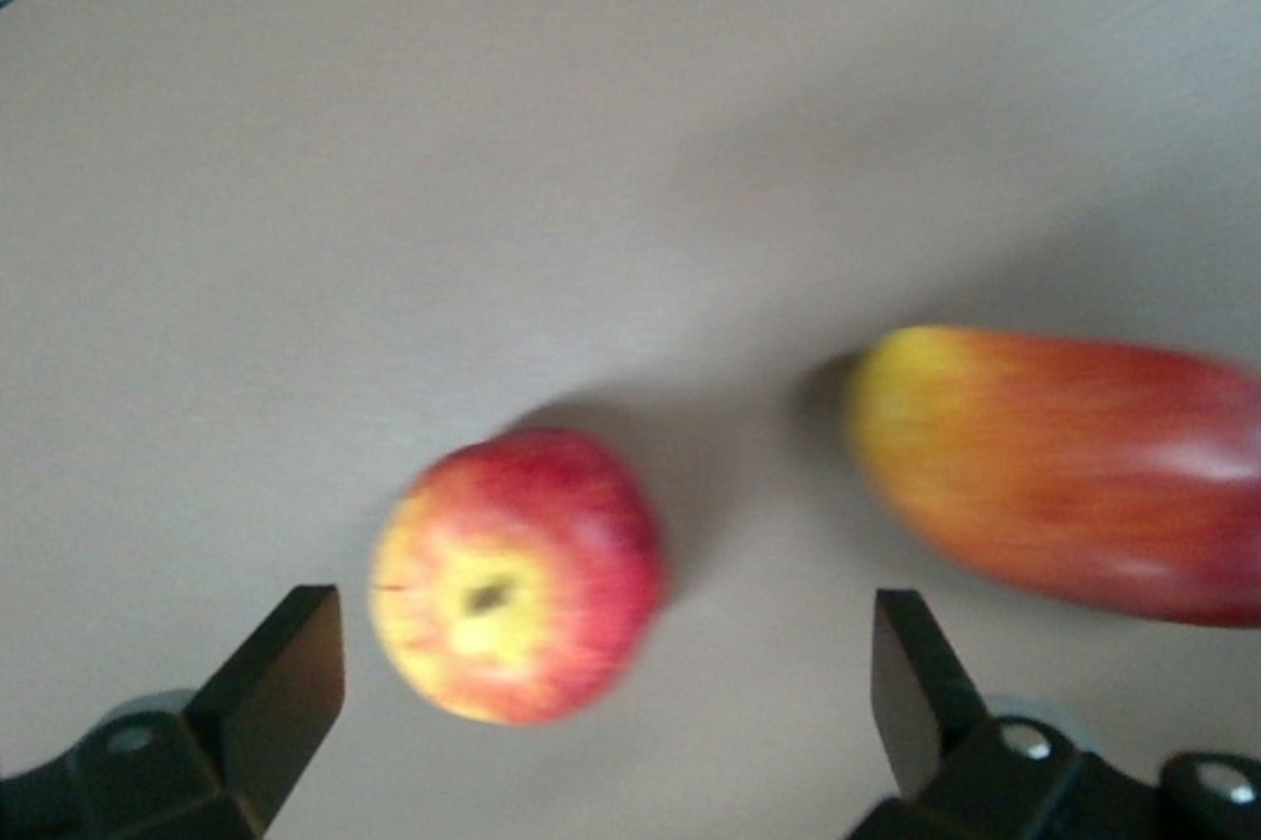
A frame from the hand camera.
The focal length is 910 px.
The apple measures 7 cm across.
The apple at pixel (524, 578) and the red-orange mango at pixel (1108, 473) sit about 13 cm from each other.
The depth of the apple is 21 cm.
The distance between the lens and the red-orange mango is 20 cm.
